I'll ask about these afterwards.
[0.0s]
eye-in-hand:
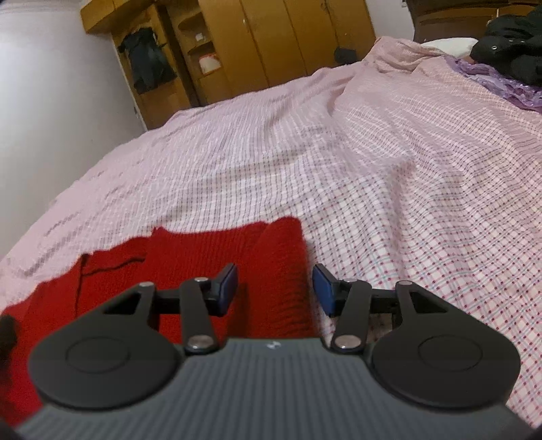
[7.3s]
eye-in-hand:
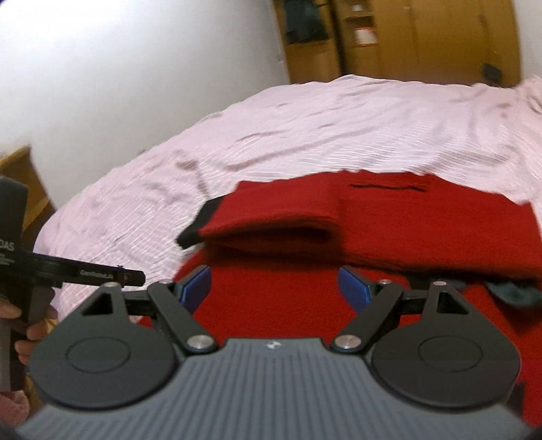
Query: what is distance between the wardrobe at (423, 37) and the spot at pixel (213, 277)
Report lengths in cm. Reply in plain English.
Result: I'd say 278.6 centimeters.
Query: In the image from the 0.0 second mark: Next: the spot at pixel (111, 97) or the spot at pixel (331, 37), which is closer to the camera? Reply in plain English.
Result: The spot at pixel (331, 37) is closer.
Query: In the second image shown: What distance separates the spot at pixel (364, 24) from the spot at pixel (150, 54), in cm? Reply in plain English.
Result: Looks like 234.2 centimeters.
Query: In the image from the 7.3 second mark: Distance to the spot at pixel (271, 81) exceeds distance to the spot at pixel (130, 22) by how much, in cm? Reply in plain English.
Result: 171.0 centimeters farther.
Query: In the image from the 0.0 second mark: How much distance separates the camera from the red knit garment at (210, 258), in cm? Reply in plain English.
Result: I'd say 21.1 centimeters.
